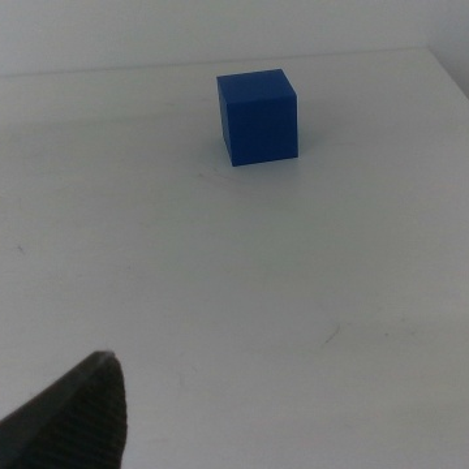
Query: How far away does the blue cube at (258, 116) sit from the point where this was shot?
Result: 16.7 inches
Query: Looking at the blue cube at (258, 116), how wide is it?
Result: 2.1 inches
